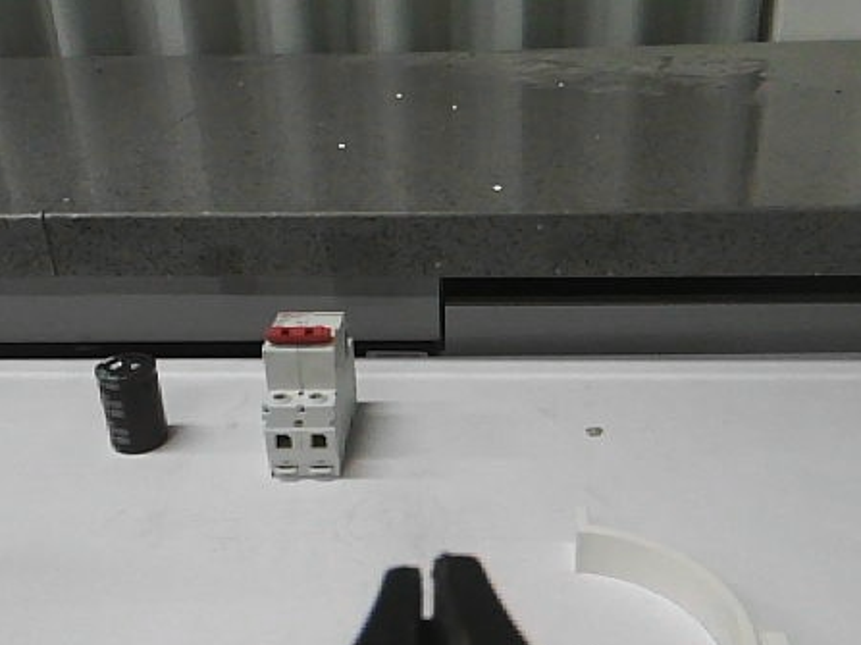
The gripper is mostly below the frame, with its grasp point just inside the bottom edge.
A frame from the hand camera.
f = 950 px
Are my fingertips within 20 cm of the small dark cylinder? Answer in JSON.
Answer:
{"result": false}
